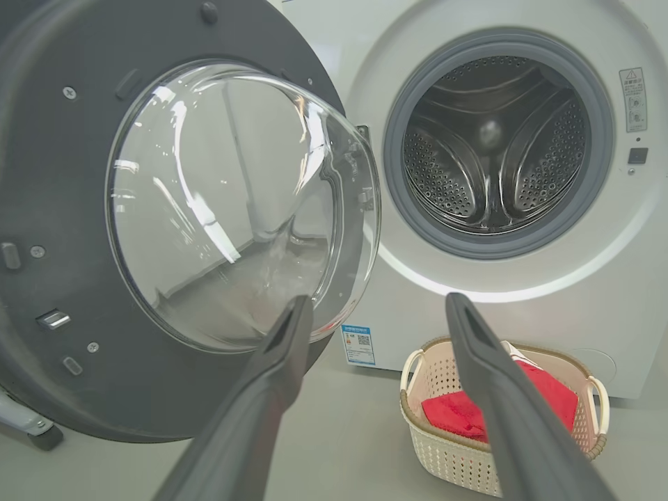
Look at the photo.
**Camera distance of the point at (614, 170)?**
17.6 in

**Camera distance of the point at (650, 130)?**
16.0 in

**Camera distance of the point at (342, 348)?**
30.9 in

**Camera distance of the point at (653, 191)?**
16.8 in

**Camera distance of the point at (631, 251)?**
18.0 in

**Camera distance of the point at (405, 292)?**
25.5 in

